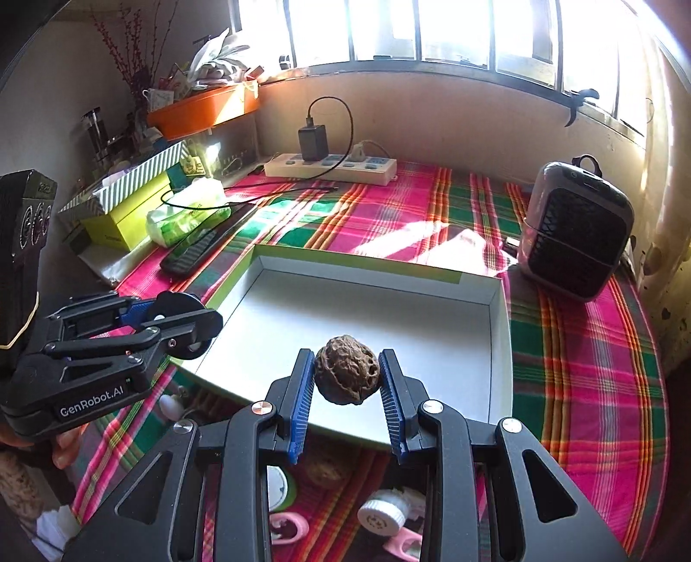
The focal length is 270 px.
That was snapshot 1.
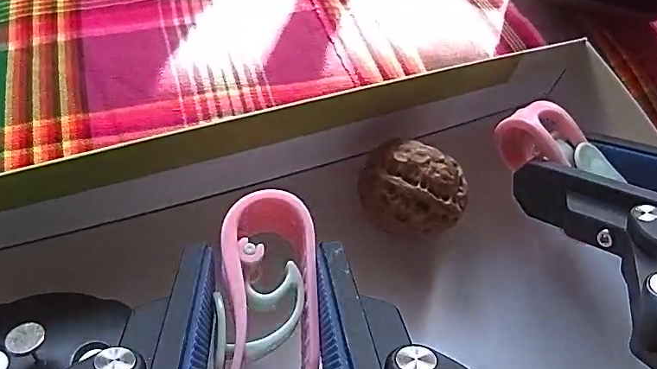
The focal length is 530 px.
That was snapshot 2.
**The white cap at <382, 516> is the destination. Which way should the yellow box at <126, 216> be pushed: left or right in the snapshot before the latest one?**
right

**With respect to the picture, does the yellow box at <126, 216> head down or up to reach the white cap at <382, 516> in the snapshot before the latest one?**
down

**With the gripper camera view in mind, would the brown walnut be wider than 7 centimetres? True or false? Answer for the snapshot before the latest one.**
false

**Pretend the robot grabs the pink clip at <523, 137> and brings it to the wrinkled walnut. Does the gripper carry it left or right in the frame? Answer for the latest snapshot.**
left

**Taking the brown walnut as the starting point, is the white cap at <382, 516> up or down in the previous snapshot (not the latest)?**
down

